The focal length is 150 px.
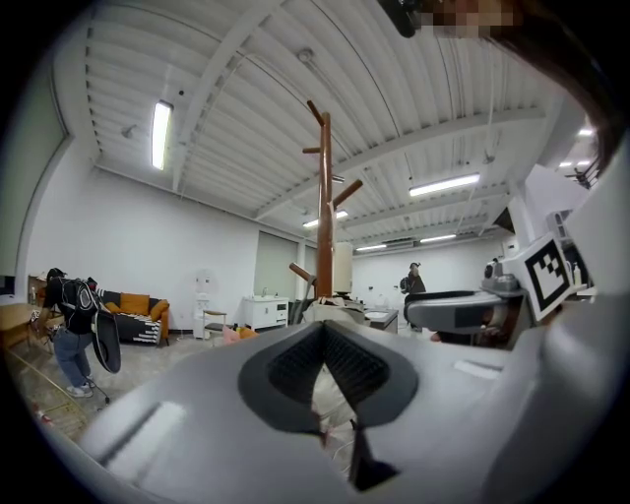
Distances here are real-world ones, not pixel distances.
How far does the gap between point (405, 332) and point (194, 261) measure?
466.8 cm

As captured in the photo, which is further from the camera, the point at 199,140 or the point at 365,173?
the point at 365,173

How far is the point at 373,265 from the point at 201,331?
16.148 ft

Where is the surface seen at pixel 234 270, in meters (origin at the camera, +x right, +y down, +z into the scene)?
(-1.823, 0.457, 2.996)

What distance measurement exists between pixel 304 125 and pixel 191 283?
10.424 ft

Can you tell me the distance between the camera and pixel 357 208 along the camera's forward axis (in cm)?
322.7

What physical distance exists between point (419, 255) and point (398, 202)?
91.41 inches

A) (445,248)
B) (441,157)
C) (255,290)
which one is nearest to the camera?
(441,157)

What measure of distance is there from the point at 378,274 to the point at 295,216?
321.2cm

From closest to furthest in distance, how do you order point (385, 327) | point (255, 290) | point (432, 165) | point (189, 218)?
point (385, 327)
point (432, 165)
point (189, 218)
point (255, 290)

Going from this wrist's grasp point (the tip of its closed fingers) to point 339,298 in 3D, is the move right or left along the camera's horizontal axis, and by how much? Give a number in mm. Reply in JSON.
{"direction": "right", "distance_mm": 26}

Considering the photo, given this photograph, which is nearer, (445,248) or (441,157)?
(441,157)

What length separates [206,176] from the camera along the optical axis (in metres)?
2.093

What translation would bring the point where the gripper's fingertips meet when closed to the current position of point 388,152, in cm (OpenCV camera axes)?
(84.6, -123.4, 139.2)

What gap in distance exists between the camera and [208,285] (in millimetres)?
2510

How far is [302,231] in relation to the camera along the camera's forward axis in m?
4.532

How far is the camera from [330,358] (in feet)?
0.308

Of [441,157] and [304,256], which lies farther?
[304,256]

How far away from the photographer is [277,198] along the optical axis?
9.481 feet

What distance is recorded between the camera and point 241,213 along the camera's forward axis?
312.5 cm

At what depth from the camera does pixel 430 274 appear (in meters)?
3.890

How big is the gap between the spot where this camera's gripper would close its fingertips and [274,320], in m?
3.459

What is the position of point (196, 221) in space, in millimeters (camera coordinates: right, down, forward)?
(-2452, -559, 2483)

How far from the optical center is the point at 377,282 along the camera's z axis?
4632 millimetres

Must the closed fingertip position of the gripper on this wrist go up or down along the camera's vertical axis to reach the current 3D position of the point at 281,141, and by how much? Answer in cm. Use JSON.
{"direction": "up", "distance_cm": 143.3}

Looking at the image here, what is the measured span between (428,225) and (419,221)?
0.449 metres

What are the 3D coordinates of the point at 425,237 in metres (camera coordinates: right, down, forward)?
(3.330, -0.364, 3.969)
